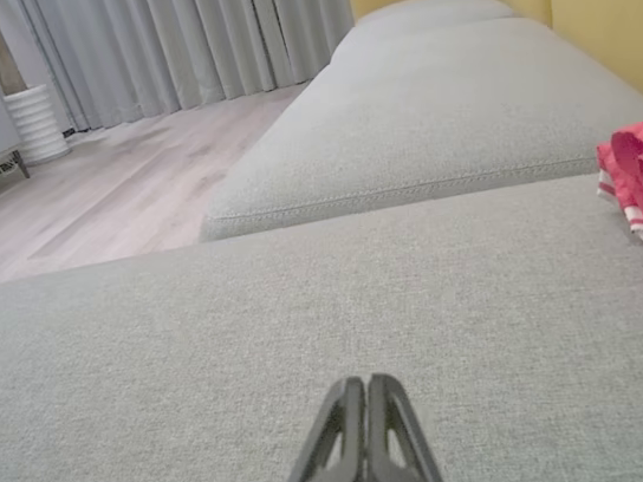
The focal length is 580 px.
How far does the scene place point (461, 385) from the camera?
226mm

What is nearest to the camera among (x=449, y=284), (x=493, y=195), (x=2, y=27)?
(x=449, y=284)

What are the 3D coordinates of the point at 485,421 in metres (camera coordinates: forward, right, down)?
(0.206, 0.061, 0.066)

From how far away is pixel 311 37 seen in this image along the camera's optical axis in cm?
358.5

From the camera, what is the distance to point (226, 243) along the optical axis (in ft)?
1.561

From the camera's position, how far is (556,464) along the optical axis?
0.183 m

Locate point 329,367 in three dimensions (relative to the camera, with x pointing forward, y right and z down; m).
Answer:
(0.257, 0.003, 0.057)

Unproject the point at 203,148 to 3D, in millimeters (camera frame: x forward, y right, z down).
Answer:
(2685, -506, -390)

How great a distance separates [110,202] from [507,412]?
218.2cm

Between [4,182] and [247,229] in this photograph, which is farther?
[4,182]

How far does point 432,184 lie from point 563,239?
0.293m

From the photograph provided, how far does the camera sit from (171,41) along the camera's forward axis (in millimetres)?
3711

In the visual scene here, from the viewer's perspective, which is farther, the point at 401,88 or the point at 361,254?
the point at 401,88

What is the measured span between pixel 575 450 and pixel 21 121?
3436 millimetres

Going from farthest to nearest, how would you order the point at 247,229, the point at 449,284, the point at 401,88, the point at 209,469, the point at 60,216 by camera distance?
1. the point at 60,216
2. the point at 401,88
3. the point at 247,229
4. the point at 449,284
5. the point at 209,469

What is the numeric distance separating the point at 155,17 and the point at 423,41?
2.803m

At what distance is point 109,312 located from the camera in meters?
0.375

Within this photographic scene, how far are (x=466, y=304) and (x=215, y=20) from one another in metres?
3.642

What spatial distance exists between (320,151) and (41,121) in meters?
2.965

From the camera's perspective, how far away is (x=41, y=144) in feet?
10.696

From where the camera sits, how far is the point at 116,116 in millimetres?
3922

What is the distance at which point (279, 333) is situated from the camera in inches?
11.59
